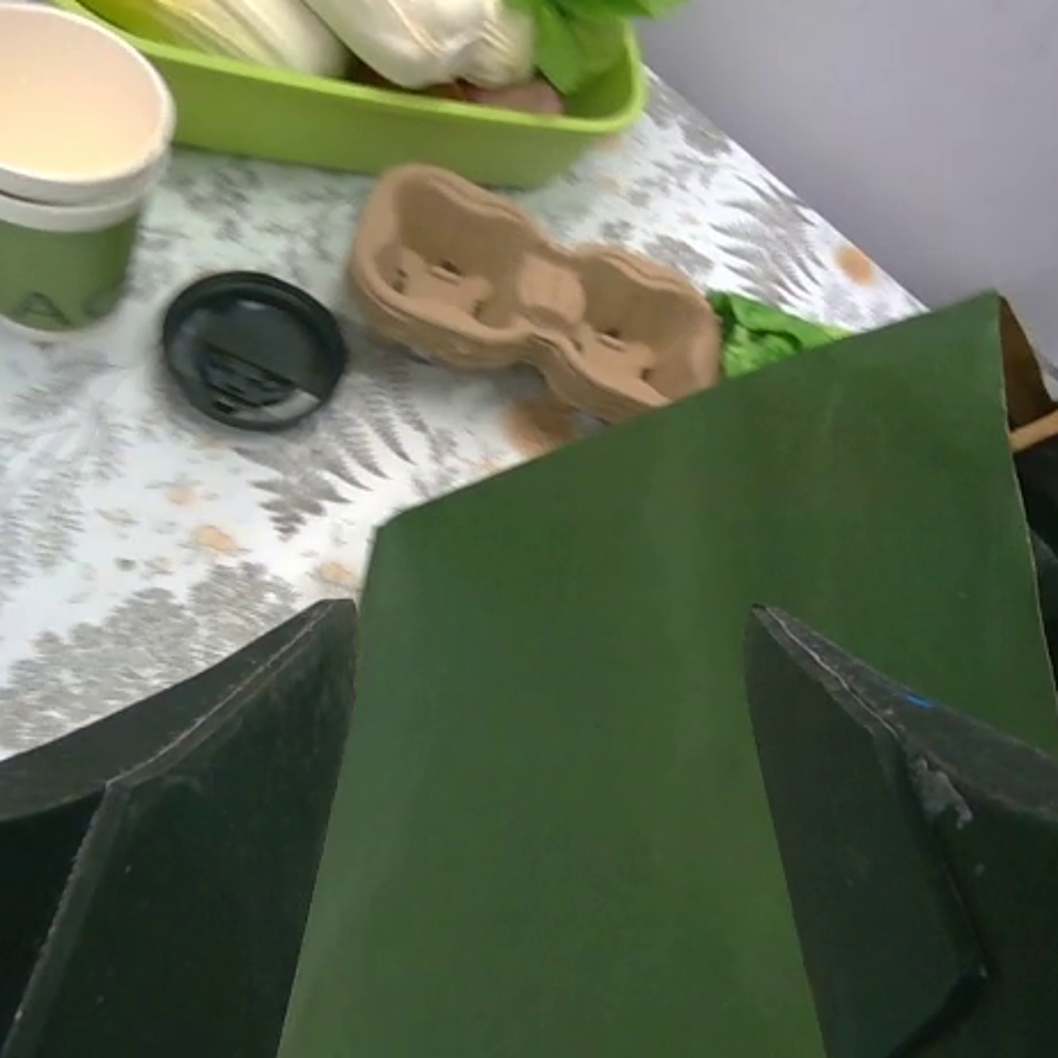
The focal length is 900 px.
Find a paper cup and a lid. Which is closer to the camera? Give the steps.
Paper cup: pixel (28, 92), depth ≈ 33.6 cm
Lid: pixel (251, 345), depth ≈ 46.4 cm
Comparison: 33.6 < 46.4
Closer to the camera: paper cup
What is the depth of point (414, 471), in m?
0.481
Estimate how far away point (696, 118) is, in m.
0.735
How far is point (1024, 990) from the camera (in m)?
0.063
